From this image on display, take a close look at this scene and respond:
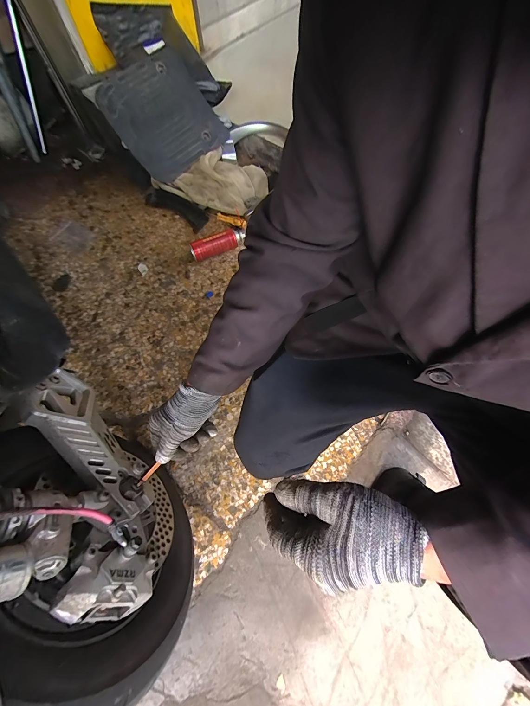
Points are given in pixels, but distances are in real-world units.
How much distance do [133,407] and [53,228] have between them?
75.1 cm

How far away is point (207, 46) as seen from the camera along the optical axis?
4.567ft

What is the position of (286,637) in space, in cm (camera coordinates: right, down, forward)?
(4.3, 58.0, 55.2)

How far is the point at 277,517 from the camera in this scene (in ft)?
0.791

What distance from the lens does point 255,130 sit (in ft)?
3.389

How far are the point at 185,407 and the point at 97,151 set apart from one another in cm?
128.3

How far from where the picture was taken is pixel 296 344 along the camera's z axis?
432 mm

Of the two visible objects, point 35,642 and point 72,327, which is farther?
point 72,327

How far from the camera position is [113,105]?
880 millimetres

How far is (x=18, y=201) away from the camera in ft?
3.208

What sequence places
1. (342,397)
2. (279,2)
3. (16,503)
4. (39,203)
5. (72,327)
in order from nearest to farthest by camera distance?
(16,503) → (342,397) → (72,327) → (39,203) → (279,2)

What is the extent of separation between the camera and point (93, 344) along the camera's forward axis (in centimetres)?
78.0

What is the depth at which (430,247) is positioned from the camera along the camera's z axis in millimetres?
173

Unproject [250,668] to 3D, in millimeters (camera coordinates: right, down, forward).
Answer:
(-29, 623, 536)

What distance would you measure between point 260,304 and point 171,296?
0.603 m

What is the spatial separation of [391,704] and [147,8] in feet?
7.277

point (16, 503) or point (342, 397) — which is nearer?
point (16, 503)

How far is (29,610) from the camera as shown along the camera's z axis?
1.020 ft

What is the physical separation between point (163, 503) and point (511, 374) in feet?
1.745

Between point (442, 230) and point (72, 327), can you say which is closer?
point (442, 230)

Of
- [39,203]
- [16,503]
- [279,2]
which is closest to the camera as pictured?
[16,503]

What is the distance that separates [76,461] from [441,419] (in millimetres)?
514

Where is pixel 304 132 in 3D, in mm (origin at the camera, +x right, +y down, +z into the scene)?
(31, -175, 215)
